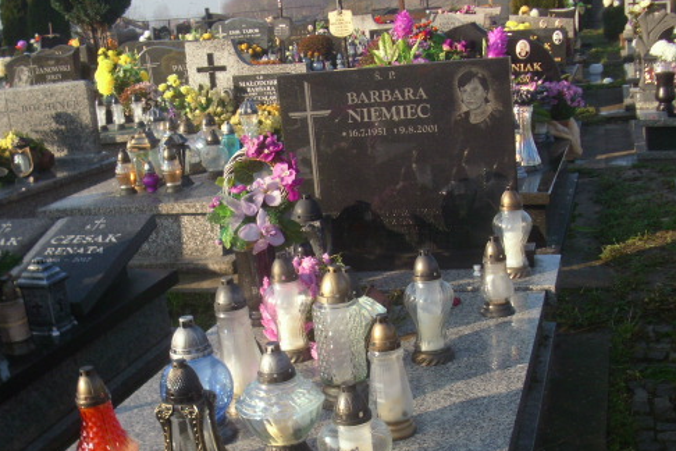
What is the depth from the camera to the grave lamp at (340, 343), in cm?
229.0
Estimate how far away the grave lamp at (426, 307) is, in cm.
255.6
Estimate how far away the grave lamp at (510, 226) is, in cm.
319.4
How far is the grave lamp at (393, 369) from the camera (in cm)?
212.2
